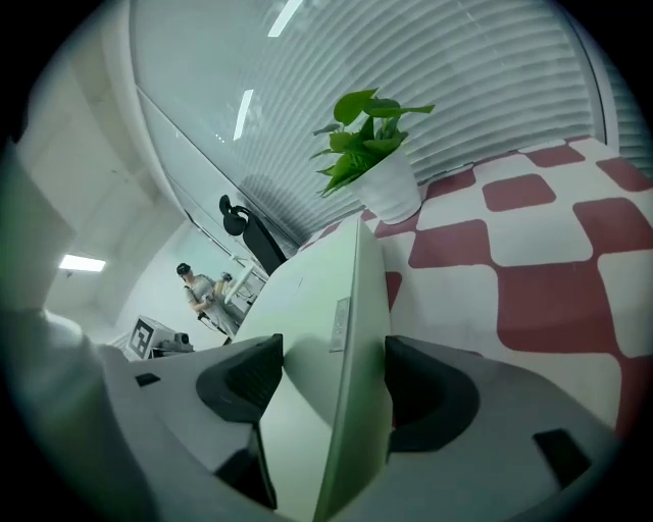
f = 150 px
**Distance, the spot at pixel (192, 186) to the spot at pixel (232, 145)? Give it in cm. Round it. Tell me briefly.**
Looks like 102 cm.

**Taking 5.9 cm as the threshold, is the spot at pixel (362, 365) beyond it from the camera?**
yes

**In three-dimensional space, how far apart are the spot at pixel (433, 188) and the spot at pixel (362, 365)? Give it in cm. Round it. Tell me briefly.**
Best guess: 30 cm.

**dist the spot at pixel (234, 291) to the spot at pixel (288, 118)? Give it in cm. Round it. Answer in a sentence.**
It's about 180 cm.

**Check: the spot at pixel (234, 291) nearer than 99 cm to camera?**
no

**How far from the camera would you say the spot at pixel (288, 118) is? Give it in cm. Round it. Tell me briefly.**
32 cm or so.

